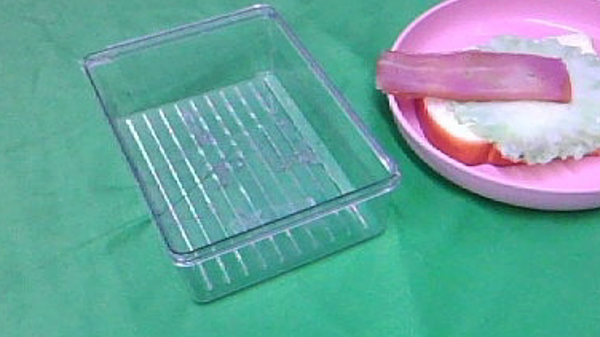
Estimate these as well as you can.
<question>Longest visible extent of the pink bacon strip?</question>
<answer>0.124m</answer>
